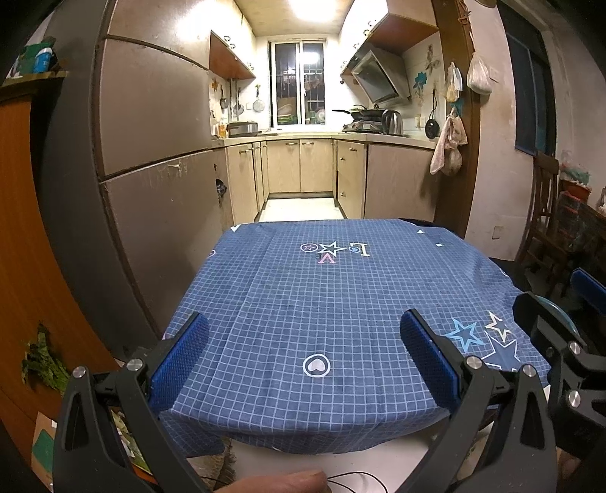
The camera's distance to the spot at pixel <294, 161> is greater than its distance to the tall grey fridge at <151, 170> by eighty-five inches.
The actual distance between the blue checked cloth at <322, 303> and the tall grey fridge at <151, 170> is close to twenty-one inches.
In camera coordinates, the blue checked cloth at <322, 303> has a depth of fifteen inches.
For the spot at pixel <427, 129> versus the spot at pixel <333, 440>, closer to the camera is the spot at pixel <333, 440>.
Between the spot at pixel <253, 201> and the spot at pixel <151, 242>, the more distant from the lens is the spot at pixel <253, 201>.
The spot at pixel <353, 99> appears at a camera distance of one hundred two inches.
